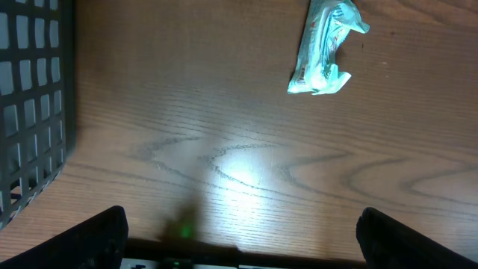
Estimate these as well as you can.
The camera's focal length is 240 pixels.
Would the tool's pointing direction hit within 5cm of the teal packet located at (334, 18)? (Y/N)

N

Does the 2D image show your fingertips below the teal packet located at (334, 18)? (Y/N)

Y

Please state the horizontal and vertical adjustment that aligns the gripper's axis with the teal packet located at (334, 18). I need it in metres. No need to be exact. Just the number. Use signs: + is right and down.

(0.10, -0.07)

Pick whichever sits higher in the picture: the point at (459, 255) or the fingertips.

the fingertips

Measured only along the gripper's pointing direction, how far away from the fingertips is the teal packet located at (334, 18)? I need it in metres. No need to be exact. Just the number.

0.20

